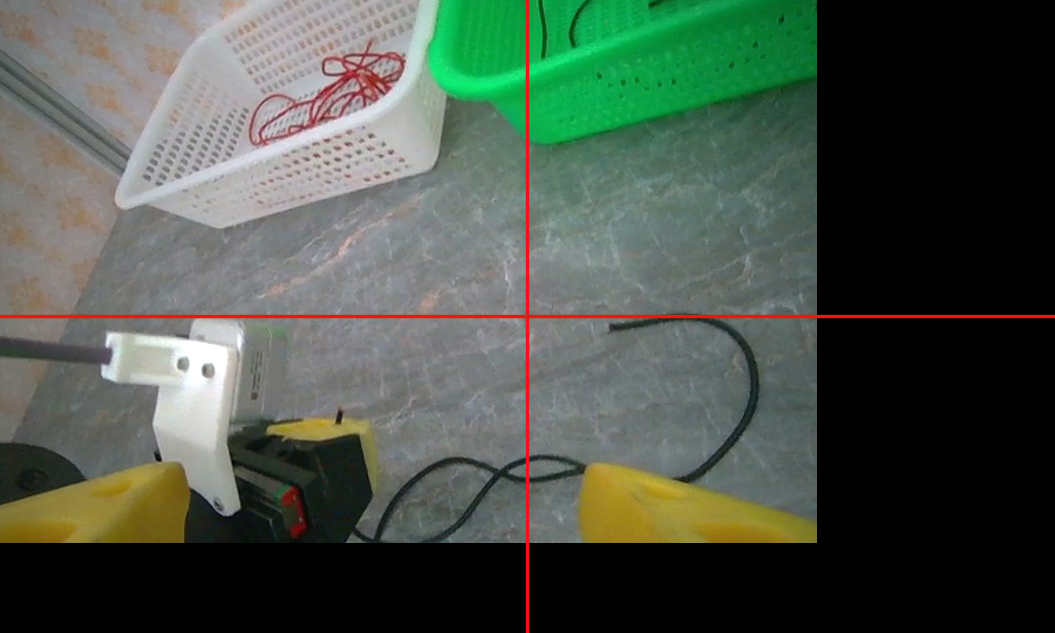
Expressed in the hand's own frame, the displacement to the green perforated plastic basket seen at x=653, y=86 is 16.1 centimeters to the right, 4.1 centimeters up and 27.1 centimeters forward.
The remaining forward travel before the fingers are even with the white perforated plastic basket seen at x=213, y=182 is 39.2 centimeters.
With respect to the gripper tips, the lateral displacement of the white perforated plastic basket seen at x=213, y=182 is 14.9 centimeters to the left.
